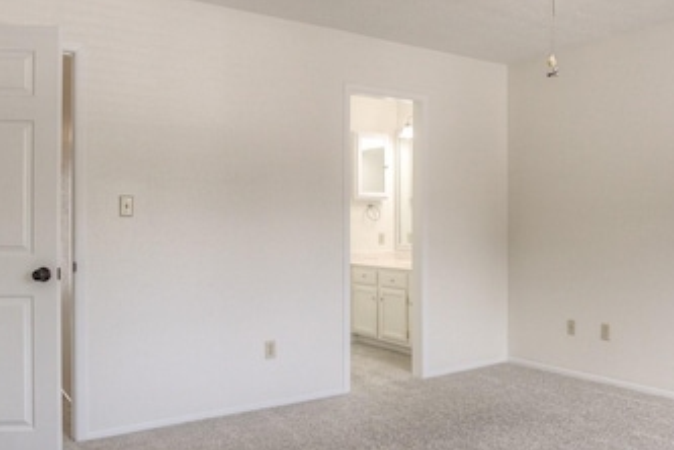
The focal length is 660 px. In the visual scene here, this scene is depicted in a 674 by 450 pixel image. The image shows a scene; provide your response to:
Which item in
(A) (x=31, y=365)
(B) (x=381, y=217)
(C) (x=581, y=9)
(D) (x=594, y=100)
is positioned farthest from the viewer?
(B) (x=381, y=217)

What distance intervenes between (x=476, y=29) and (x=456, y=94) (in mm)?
775

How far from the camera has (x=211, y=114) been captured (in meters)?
4.10

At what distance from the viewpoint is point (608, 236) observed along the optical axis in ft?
14.8

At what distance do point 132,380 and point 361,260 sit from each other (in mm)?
3036

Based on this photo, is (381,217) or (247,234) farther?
(381,217)

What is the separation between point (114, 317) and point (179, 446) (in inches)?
31.5

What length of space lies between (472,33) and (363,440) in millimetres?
2753

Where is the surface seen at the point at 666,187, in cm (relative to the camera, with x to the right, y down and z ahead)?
(216, -25, 413)

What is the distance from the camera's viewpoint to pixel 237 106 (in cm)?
419

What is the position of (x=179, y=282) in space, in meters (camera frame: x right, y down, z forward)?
(-0.89, 0.34, 3.98)

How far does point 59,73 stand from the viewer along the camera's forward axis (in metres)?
3.30

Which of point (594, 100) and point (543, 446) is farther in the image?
point (594, 100)

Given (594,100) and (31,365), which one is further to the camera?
(594,100)

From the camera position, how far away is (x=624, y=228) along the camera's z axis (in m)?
4.40

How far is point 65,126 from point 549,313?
3.59 m

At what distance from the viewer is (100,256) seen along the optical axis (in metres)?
3.78

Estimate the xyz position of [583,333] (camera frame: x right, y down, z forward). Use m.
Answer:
(1.82, 0.80, 4.67)

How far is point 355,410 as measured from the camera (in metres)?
4.09

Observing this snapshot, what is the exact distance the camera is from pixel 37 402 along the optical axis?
323cm

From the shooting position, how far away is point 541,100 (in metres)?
5.06

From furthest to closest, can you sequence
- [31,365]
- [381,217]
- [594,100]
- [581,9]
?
[381,217] > [594,100] > [581,9] > [31,365]

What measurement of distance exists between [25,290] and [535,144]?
3.63m
